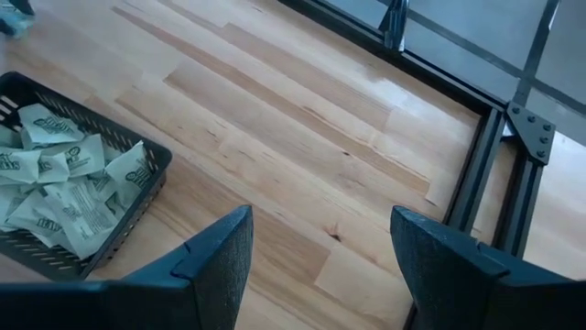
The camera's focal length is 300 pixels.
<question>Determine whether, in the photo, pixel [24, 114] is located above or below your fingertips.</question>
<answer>Above.</answer>
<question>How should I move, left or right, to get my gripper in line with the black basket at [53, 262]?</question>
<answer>Left.</answer>
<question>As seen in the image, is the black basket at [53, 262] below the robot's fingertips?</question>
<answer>Yes.</answer>
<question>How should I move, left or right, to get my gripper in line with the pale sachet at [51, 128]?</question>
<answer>Left.</answer>
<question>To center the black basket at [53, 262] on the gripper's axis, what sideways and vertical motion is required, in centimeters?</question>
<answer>18.3 cm to the left, then 8.0 cm down.</answer>
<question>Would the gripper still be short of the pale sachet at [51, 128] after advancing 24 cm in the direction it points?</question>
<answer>No.</answer>
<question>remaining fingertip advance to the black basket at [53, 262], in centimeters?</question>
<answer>~7.3 cm.</answer>
